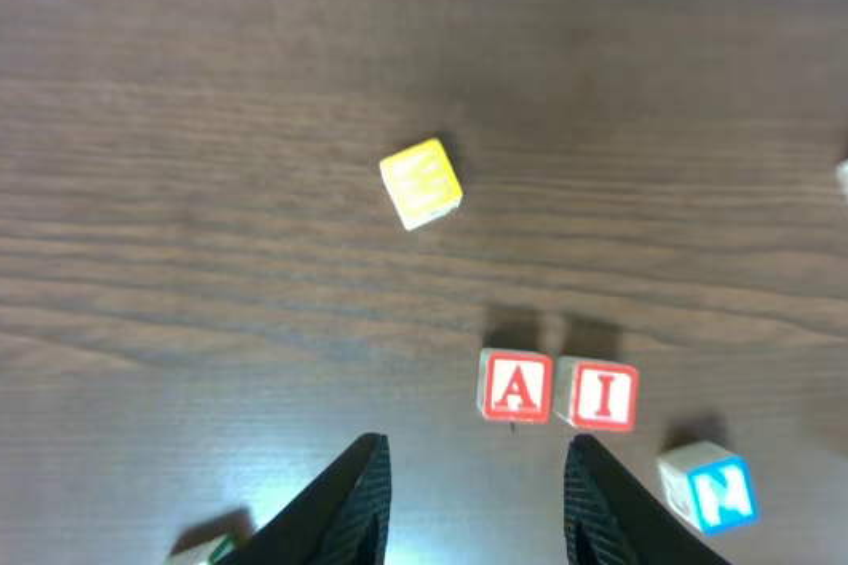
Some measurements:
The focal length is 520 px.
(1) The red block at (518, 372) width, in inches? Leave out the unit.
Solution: 1.3
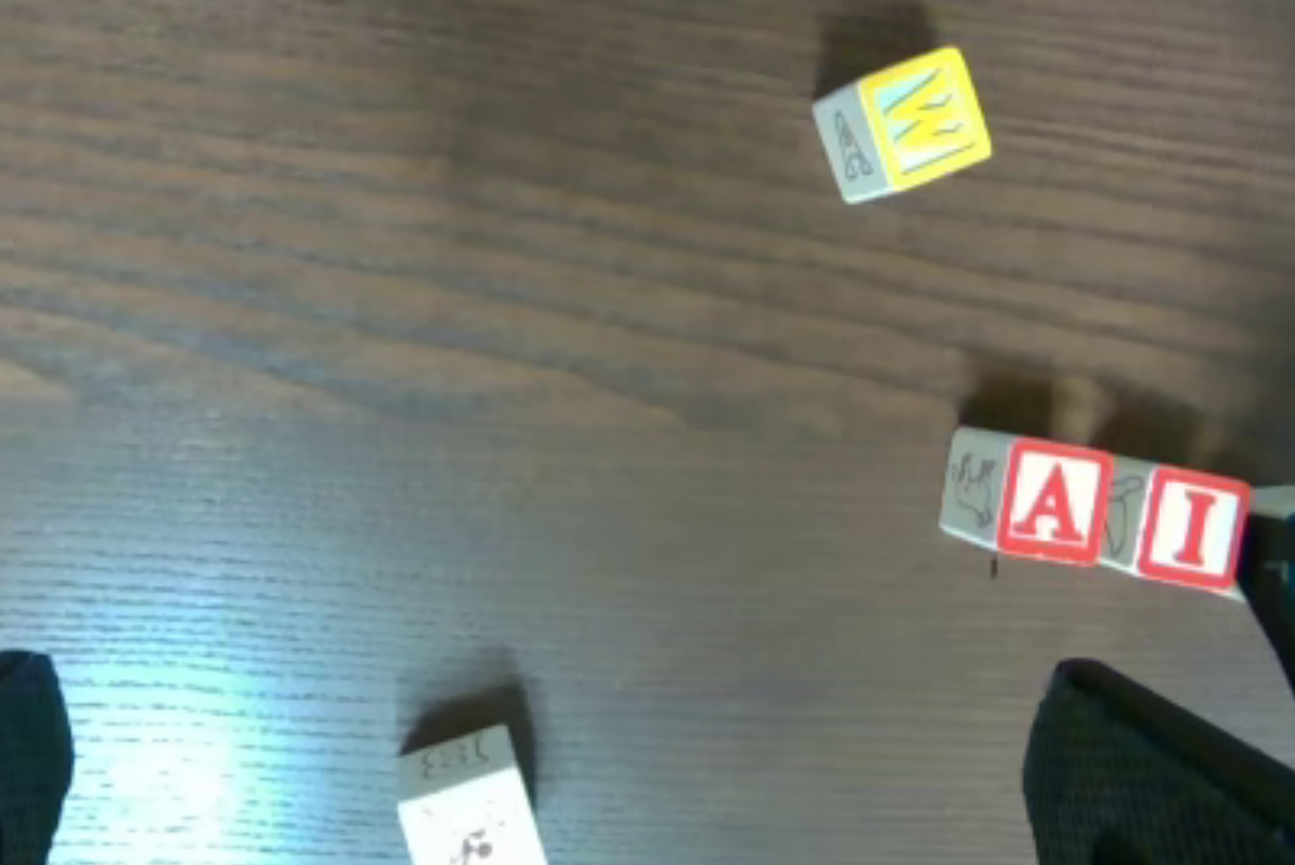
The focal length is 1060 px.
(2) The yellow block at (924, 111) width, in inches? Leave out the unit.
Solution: 1.1
